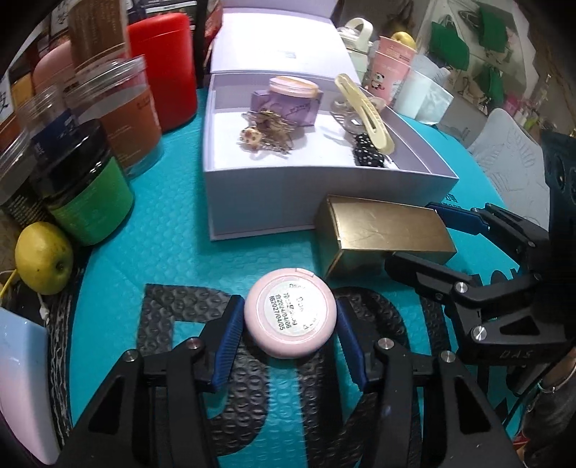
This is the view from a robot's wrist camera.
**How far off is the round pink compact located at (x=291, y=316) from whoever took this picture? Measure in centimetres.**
10.2 cm.

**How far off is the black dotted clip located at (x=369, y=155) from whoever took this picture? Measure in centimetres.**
20.2 cm.

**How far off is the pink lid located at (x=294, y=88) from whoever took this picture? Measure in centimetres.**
18.4 cm.

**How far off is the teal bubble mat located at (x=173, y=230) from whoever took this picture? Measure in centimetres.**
14.7 cm.

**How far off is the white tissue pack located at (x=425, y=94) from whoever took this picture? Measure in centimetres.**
33.8 cm.

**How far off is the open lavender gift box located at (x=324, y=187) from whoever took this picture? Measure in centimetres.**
13.2 cm.

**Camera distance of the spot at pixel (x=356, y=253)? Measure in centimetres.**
11.9 cm.

